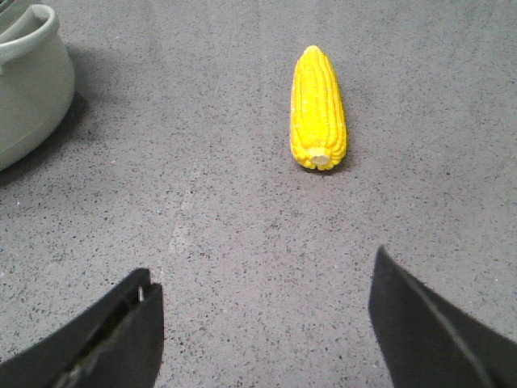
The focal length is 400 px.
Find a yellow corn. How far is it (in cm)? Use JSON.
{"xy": [318, 129], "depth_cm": 35.1}
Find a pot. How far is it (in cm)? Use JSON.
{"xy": [36, 69], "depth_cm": 34.9}
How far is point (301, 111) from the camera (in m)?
0.369
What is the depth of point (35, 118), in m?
0.365
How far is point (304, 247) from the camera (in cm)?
32.3
